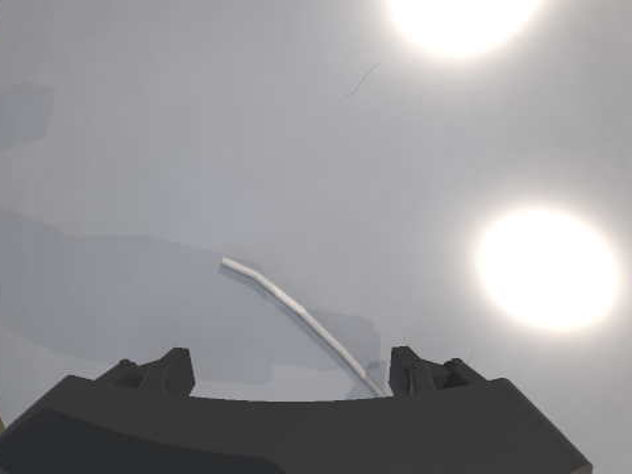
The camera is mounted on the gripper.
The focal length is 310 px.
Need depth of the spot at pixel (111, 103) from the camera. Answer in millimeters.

about 123 mm

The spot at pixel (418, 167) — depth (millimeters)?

about 126 mm

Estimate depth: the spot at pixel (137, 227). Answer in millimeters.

about 131 mm

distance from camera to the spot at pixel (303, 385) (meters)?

about 0.14 m

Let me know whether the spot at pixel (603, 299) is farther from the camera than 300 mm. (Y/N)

N

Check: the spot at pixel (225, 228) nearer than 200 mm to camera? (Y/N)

Y

